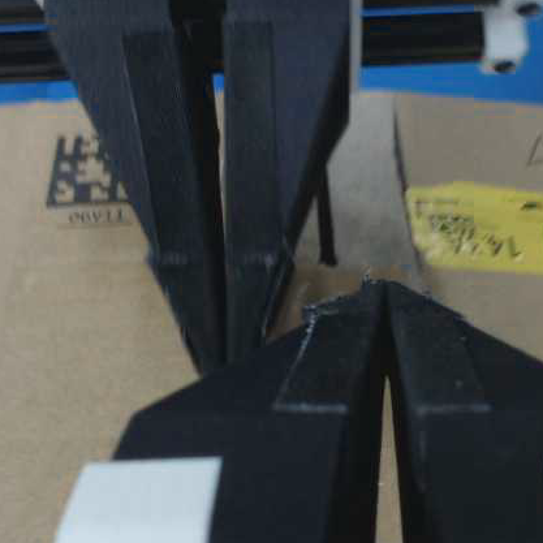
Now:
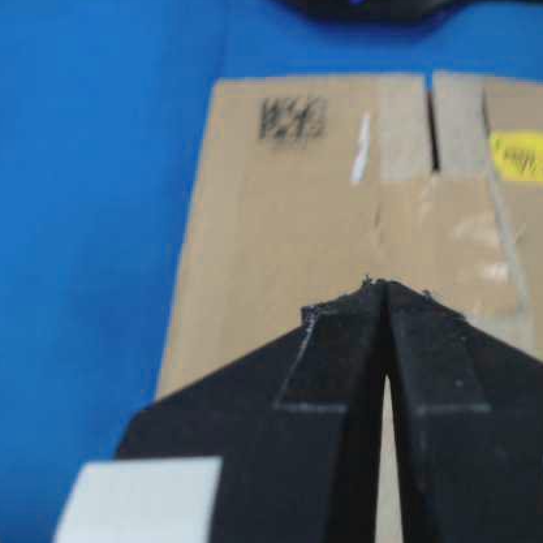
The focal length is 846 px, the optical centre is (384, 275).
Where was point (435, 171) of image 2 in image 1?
[325, 261]
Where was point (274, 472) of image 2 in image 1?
on the gripper
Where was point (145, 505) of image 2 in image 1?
on the gripper
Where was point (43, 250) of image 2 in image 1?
out of view
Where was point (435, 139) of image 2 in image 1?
[324, 201]
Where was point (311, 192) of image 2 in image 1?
[124, 303]
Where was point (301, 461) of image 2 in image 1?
on the gripper
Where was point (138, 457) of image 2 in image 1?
on the gripper
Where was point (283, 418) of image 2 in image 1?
on the gripper
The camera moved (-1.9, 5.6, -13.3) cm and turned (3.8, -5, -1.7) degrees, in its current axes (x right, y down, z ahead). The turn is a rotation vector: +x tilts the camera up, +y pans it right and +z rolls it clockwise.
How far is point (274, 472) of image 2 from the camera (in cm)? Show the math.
Same point in image 1: it moves with the camera, so can't triangulate
Depth by eye ≈ 8.4 cm
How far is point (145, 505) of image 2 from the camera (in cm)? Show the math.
Same point in image 1: it moves with the camera, so can't triangulate
Depth by eye ≈ 8.0 cm
